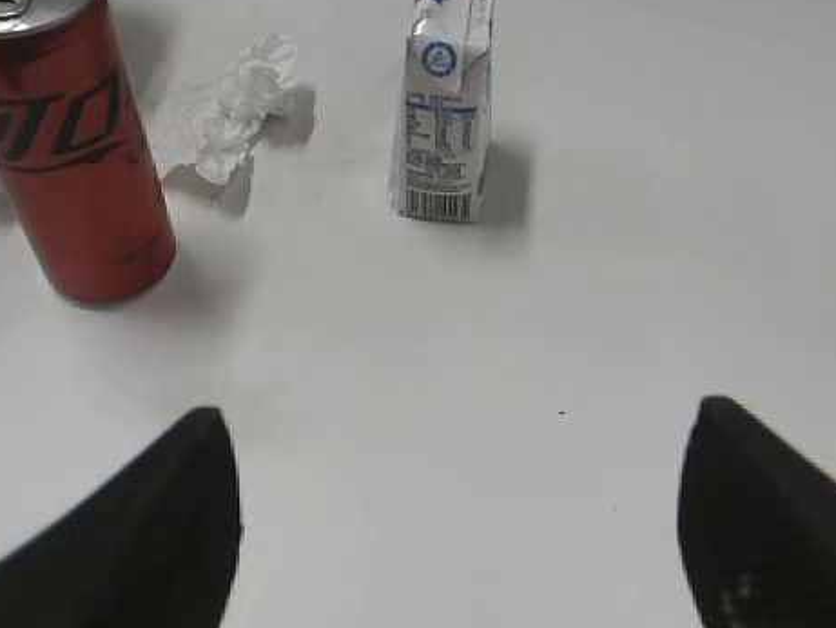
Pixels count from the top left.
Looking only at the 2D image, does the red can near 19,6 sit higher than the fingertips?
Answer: Yes.
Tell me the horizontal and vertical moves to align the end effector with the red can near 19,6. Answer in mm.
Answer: It needs 134 mm to the left and 38 mm up.
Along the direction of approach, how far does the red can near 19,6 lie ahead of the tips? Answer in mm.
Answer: 192 mm more.
